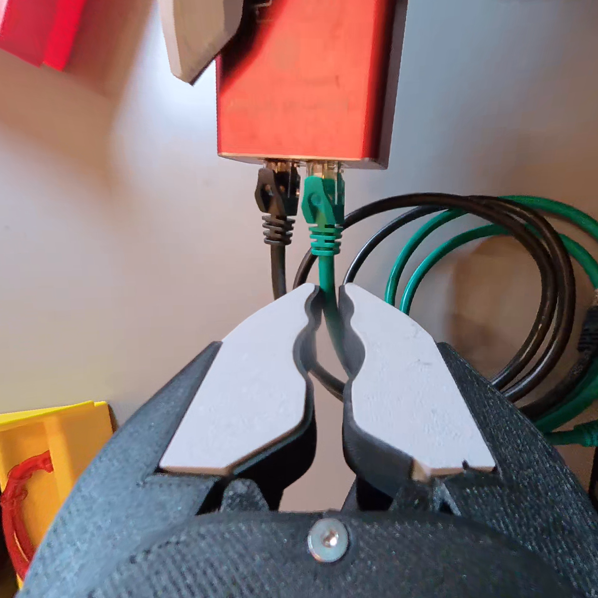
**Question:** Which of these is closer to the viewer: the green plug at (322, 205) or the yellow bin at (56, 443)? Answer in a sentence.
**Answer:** Between the green plug at (322, 205) and the yellow bin at (56, 443), the one closer to the camera is the green plug.

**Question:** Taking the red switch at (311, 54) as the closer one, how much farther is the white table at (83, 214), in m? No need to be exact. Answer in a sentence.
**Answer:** Along the optical axis, the white table at (83, 214) is offset behind the red switch at (311, 54) by 0.19 m.

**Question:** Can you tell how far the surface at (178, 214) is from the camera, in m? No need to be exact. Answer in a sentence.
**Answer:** The surface at (178, 214) has a depth from the camera of 0.26 m.

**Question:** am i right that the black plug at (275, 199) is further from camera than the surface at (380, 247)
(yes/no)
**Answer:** no

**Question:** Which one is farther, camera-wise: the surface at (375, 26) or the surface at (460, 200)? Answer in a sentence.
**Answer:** From the camera's viewpoint, the farther of the surface at (375, 26) and the surface at (460, 200) is the surface at (460, 200).

